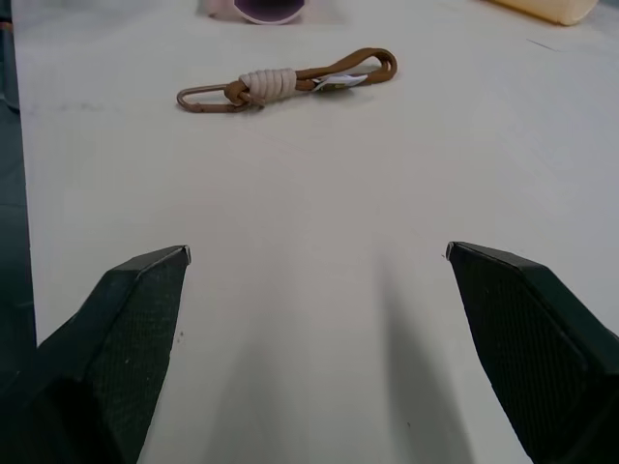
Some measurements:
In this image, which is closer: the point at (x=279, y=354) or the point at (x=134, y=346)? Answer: The point at (x=134, y=346)
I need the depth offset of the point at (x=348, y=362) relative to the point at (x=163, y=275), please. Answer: Approximately 3.4cm
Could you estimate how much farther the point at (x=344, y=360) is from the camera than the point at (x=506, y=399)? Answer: Approximately 4.3cm
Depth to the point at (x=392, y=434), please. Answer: Approximately 10.3cm
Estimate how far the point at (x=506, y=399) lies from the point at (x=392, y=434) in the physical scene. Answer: Approximately 3.9cm
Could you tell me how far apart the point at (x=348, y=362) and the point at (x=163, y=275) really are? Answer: Approximately 6.4cm
